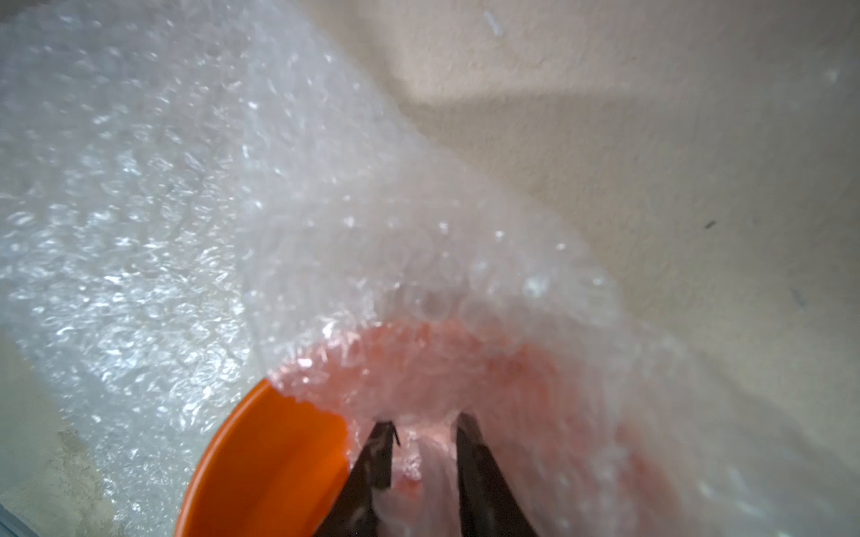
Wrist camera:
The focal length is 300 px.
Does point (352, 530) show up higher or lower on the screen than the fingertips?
Lower.
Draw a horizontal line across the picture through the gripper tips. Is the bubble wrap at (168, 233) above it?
Yes.
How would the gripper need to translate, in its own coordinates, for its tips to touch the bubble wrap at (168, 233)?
Left: 13.8 centimeters, up: 3.0 centimeters, forward: 8.7 centimeters.
